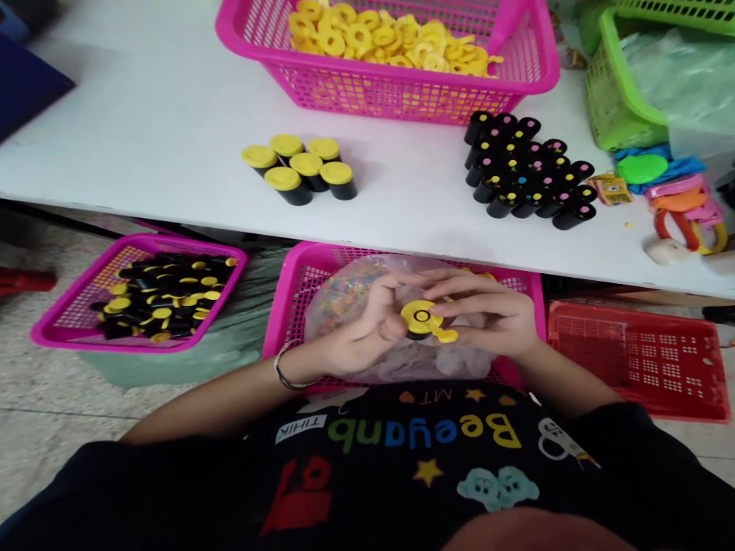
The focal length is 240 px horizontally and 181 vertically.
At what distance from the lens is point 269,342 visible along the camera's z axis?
33.2 cm

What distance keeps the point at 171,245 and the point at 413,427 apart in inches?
34.60

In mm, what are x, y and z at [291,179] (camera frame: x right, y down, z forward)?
(-72, -128, 274)

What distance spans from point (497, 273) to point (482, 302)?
0.24 metres

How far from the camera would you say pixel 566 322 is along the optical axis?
2.862 ft

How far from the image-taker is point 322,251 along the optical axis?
36.8 cm

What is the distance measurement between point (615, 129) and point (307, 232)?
1.451ft

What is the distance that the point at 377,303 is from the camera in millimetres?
194

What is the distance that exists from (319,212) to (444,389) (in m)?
0.30

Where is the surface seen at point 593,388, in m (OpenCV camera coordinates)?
(0.239, 0.162, 0.208)

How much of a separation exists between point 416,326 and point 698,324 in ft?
4.06

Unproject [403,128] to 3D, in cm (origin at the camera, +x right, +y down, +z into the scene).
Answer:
(4.9, -26.2, 32.8)

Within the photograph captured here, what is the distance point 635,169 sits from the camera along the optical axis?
0.834ft

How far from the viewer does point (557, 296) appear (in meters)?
0.80

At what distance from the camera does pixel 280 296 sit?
1.140ft

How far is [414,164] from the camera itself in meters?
0.31

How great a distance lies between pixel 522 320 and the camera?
175mm

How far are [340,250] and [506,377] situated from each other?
0.34 meters
